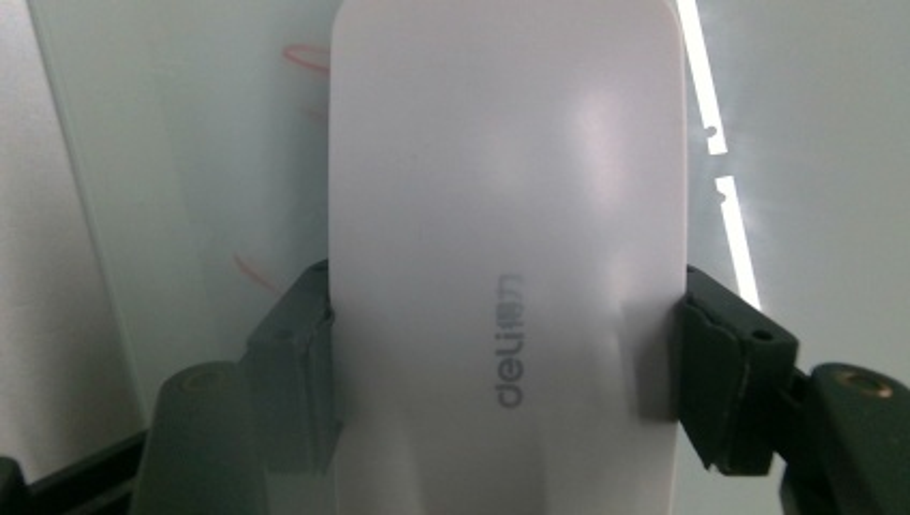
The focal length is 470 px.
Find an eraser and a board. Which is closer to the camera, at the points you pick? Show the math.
Eraser: at (505, 215), depth ~ 7.1 cm
Board: at (194, 138), depth ~ 10.6 cm
Compare the depths: 7.1 < 10.6
Closer: eraser
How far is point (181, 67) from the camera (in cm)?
10.4
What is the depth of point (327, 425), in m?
0.071
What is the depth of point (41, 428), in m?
0.092
